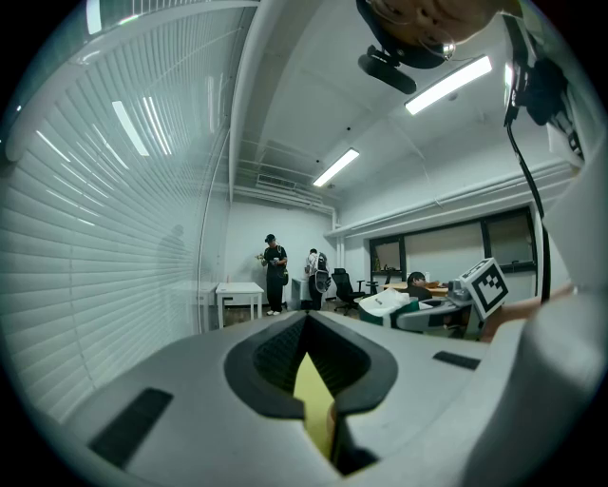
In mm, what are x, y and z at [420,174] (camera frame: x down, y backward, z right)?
(-1386, -2299, 2371)

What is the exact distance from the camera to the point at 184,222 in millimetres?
616

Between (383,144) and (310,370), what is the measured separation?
348.8cm

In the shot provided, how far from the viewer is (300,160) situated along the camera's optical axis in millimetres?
3090

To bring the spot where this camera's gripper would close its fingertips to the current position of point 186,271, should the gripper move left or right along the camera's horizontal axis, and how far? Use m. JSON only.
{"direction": "left", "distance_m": 0.683}

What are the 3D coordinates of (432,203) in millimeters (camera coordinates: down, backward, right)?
(-649, -1861, 2122)

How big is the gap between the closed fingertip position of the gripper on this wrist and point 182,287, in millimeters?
851

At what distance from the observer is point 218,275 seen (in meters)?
1.96

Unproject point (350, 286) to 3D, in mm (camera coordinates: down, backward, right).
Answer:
(1135, -3468, 1163)

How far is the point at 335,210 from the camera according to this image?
14.351 feet

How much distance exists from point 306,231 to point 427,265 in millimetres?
3104

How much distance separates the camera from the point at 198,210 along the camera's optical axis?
0.82 m

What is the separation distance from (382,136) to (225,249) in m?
4.00

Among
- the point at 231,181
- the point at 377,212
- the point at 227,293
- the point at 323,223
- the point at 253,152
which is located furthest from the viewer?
the point at 323,223

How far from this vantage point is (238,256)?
3.11 m

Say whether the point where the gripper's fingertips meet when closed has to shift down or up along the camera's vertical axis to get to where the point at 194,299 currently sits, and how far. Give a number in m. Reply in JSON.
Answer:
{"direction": "down", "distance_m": 0.333}

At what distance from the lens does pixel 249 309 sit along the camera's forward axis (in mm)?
3088

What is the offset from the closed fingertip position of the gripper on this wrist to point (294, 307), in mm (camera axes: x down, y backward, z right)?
(1544, -3197, -260)

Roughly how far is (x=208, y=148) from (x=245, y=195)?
259.7 centimetres

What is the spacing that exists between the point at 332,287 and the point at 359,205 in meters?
2.41

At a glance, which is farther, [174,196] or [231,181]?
[231,181]

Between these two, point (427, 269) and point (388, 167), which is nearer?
point (427, 269)

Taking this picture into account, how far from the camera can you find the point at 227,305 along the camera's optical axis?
9.663 feet

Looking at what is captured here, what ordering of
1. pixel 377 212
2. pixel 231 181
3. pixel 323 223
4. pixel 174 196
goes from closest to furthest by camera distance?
pixel 174 196 < pixel 231 181 < pixel 377 212 < pixel 323 223

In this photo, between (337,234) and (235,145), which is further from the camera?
(337,234)

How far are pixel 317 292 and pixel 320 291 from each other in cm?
13.9

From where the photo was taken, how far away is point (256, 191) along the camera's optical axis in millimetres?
3149
